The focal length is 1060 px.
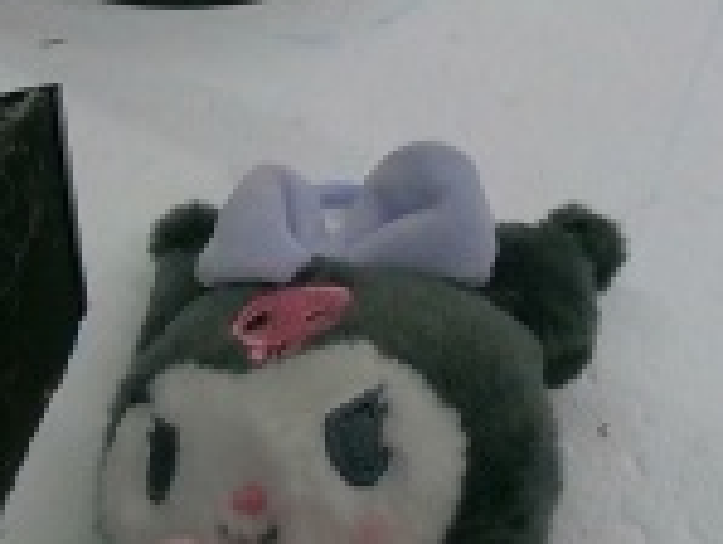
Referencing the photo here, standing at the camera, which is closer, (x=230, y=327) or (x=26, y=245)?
(x=26, y=245)

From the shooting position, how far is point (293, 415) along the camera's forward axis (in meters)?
0.137

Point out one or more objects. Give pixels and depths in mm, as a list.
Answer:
- dark plush toy (322, 454): 136 mm

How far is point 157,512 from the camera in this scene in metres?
0.143

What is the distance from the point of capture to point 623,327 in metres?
0.211

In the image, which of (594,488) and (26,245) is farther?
(594,488)

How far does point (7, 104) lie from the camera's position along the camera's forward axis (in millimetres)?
96

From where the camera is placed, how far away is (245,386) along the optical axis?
142 millimetres

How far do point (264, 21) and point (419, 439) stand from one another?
155mm

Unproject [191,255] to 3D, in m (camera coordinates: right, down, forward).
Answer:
(-0.031, -0.003, 0.194)

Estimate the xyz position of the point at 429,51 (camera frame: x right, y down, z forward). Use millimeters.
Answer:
(17, -55, 257)

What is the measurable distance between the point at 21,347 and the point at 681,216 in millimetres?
168

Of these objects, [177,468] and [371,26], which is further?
[371,26]

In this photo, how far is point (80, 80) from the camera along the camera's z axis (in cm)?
24.7

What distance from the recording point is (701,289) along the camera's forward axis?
0.217m

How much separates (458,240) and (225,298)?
0.119ft

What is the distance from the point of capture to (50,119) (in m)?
0.102

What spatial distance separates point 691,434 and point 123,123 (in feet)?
0.453
